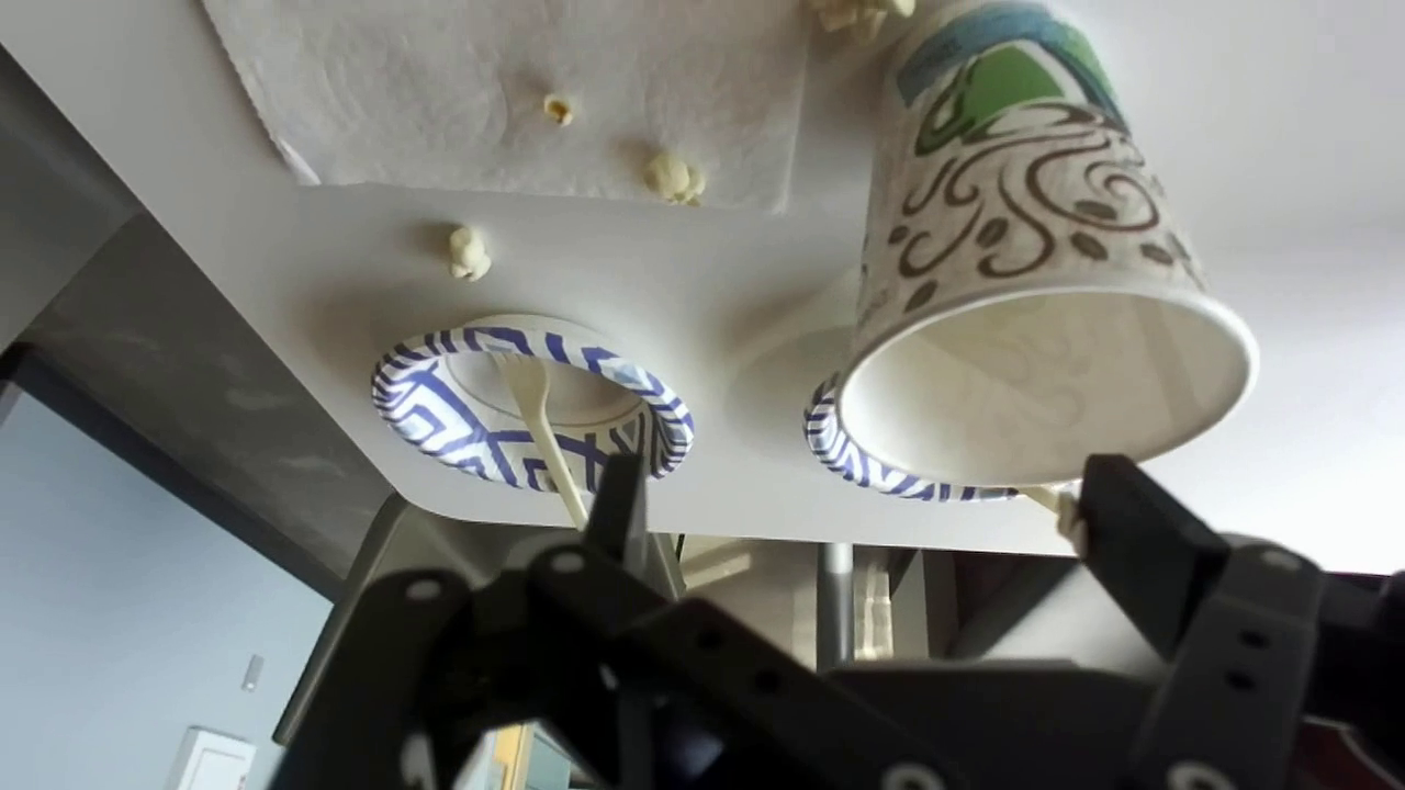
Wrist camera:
The span of the paper cup from edge to edge is 73 millimeters.
At full length, the paper cup measures close to 113 millimeters.
Seen from the camera, of the white napkin and the pale utensil @ [529, 391] the further one is the pale utensil.
